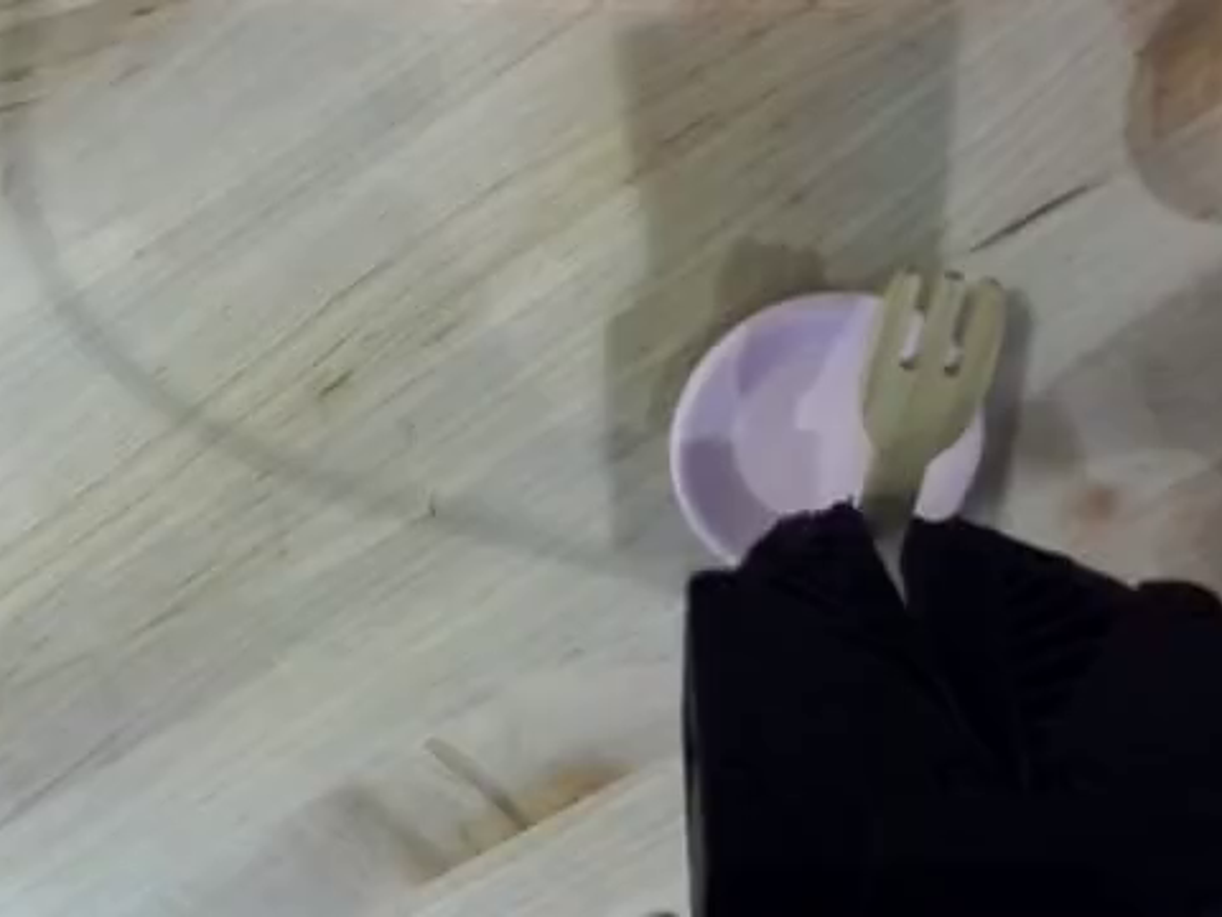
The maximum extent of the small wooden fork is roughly 5.5 centimetres.
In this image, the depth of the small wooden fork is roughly 19.2 centimetres.
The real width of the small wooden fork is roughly 2.4 centimetres.
